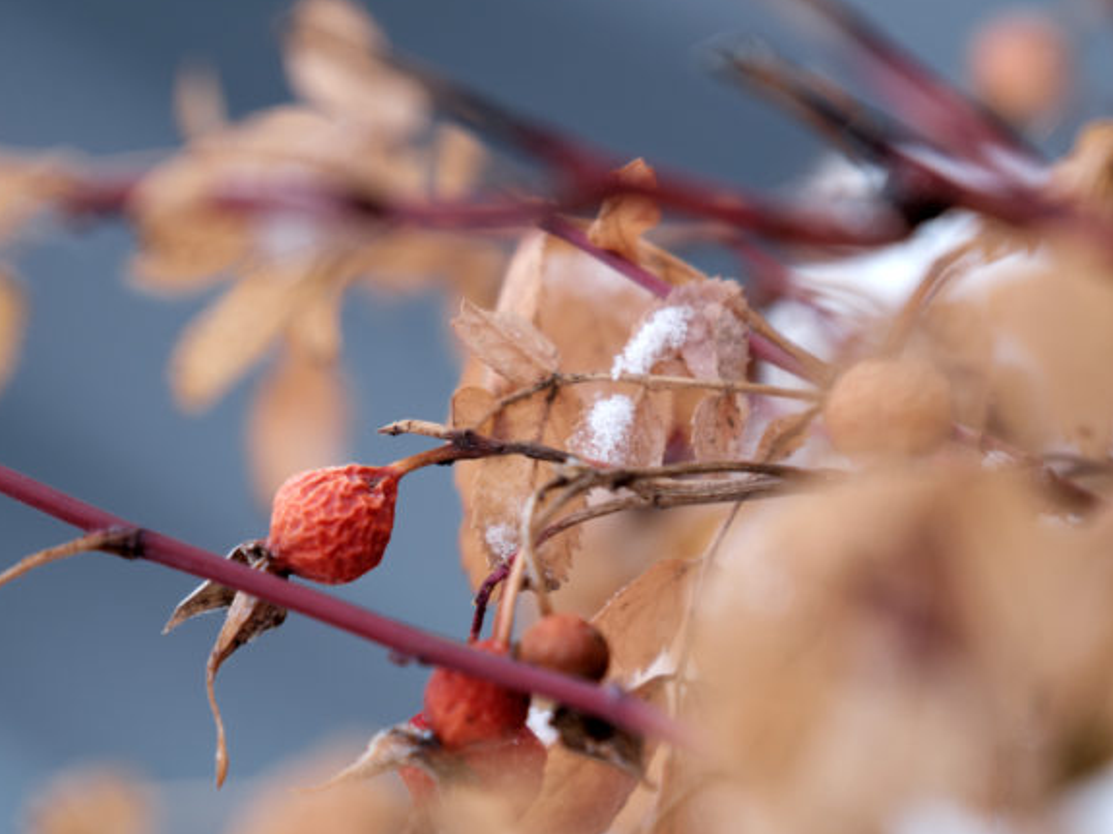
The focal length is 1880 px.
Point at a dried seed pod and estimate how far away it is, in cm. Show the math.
Location: (333, 521)
Edges: (273, 558), (399, 480)
Size in the image = √((399 − 273)² + (558 − 480)²) = 148 px
Actual size ≈ 1.4 cm
Depth = focal length × actual size / size in the image = 1880 × 1.4 / 148 = 17.8 cm
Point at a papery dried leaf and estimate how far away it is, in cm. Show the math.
Location: (546, 417)
Edges: (481, 579), (581, 254)
Size in the image = √((581 − 481)² + (579 − 254)²) = 340 px
Actual size ≈ 3.6 cm
Depth = focal length × actual size / size in the image = 1880 × 3.6 / 340 = 19.9 cm
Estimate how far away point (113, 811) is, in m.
0.167
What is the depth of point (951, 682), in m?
0.104
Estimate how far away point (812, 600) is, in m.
0.105
